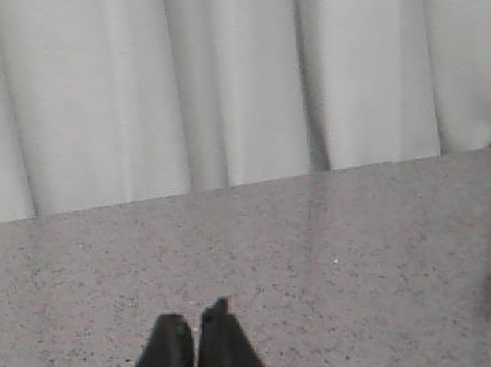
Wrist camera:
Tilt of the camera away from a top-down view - 70°
